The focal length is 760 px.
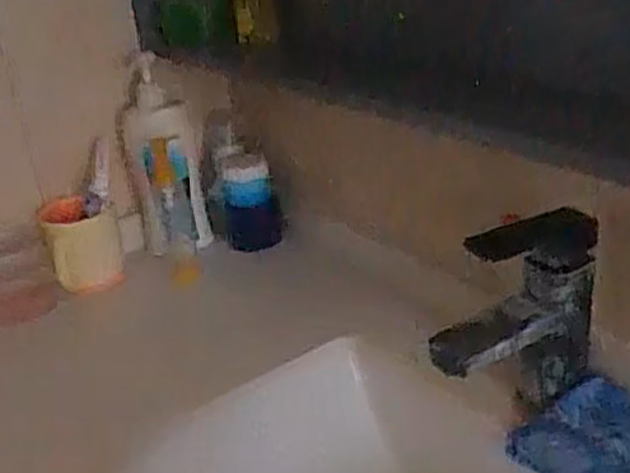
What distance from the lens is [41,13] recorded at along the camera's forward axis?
0.70 meters

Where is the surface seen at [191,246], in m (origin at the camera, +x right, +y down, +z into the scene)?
(-0.160, 0.013, 0.983)

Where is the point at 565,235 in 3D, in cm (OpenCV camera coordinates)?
(20.0, -0.1, 60.2)

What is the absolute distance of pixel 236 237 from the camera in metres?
0.98

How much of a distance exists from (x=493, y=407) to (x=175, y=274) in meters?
0.49

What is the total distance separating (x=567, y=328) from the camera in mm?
615

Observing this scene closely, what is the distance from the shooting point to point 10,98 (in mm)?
800

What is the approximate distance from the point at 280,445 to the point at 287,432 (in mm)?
16

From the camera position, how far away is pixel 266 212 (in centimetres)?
94.6

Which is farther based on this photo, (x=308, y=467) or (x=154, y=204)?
(x=154, y=204)

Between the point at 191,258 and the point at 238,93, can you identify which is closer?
the point at 238,93

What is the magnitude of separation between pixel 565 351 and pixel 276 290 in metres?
0.47

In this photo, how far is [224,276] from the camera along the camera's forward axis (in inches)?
39.59

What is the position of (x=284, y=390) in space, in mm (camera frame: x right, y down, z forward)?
(-29, 148, 727)

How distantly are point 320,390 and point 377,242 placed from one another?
0.28 m

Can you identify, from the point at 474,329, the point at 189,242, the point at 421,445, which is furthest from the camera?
the point at 189,242

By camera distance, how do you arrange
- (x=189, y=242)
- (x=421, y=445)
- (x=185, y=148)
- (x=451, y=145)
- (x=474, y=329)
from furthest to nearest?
(x=189, y=242) → (x=185, y=148) → (x=451, y=145) → (x=421, y=445) → (x=474, y=329)

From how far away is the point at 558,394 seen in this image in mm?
639

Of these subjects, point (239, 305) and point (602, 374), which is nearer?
point (602, 374)

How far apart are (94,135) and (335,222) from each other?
0.987 ft

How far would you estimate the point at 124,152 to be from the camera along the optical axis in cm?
87.4

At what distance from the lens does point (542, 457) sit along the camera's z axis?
60.1cm

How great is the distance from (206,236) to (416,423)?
0.41 meters
